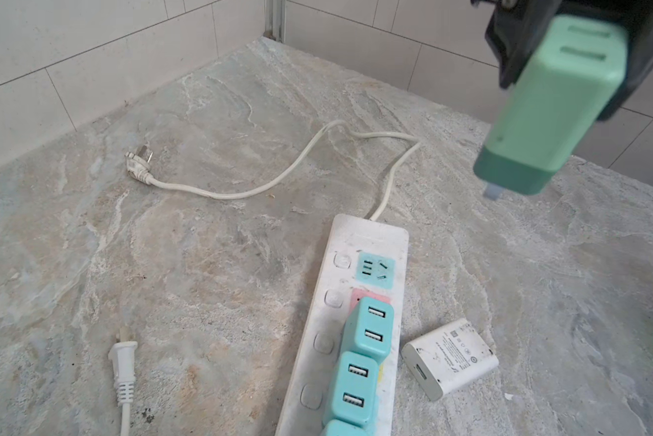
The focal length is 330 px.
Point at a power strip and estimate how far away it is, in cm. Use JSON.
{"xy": [362, 242], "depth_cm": 33.2}
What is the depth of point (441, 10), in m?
0.53
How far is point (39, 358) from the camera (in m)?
0.28
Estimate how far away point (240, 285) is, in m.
0.33
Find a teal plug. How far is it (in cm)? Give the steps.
Pixel: (366, 337)
Edges: (362, 354), (379, 301)
Size in pixels = sqrt((379 - 362)**2 + (354 - 301)**2) = 56 px
Physical size ~ 4.0 cm
Distance = focal length * physical size / size in pixels = 330 * 4.0 / 56 = 23.6 cm
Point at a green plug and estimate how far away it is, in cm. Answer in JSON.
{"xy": [574, 73], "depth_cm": 9.9}
